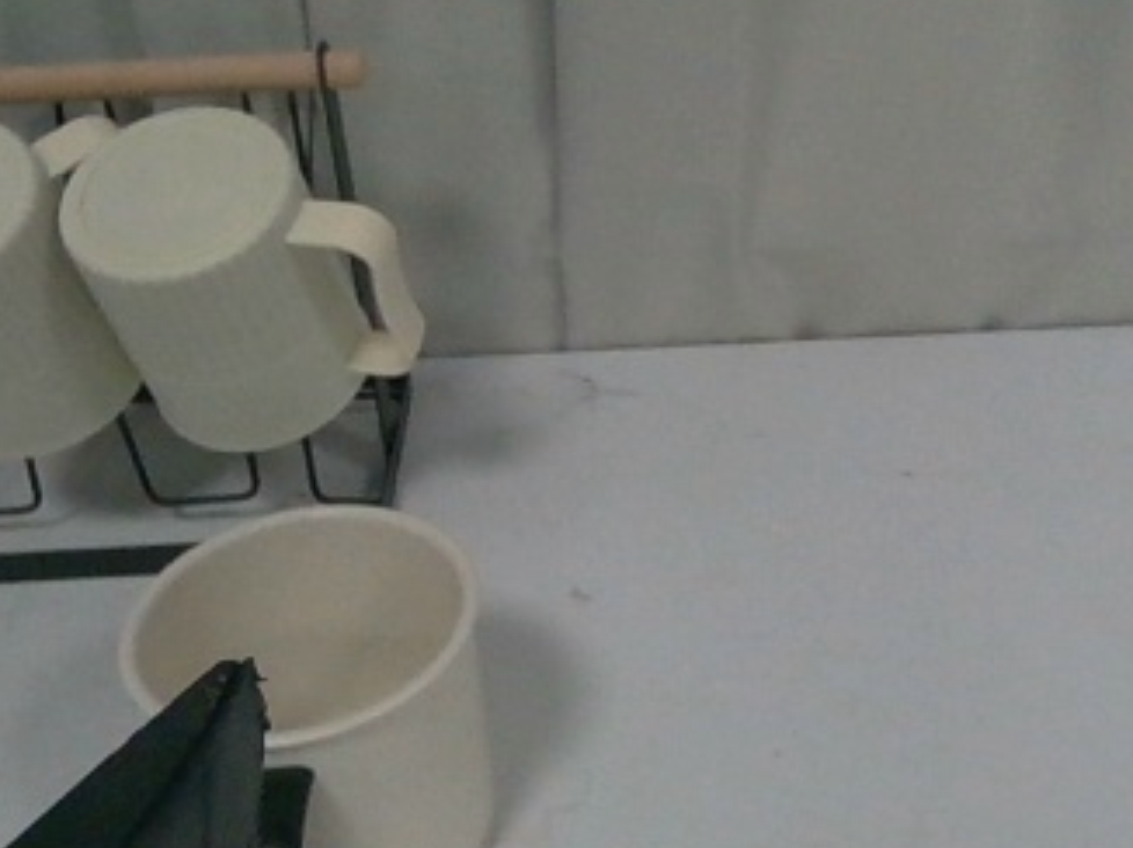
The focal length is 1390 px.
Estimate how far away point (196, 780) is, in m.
0.086
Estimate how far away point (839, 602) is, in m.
0.502
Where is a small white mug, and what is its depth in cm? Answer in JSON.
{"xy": [210, 255], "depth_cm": 42.0}
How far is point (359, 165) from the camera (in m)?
0.581
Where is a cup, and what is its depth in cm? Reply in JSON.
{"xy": [349, 602], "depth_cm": 43.2}
